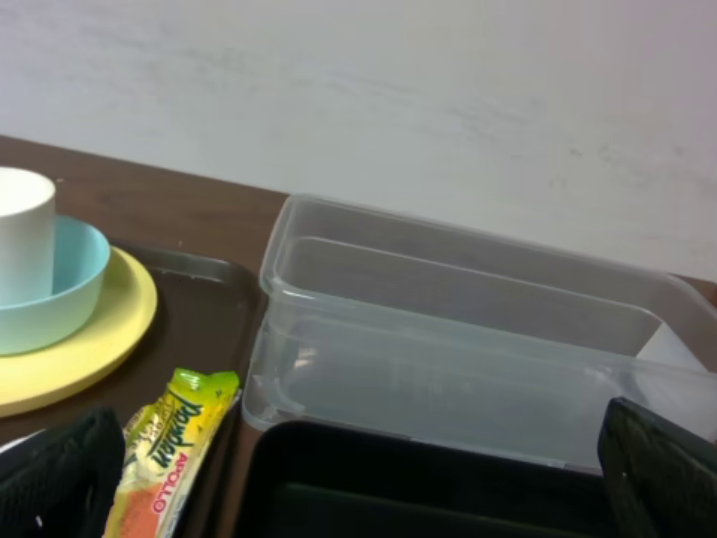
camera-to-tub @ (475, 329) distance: 26 cm.
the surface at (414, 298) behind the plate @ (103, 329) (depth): 6 cm.
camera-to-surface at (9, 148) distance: 55 cm.
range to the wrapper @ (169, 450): 24 cm.
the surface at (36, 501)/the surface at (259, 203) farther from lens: The surface at (259, 203).
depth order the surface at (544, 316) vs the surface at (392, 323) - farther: The surface at (544, 316).
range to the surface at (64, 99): 55 cm.
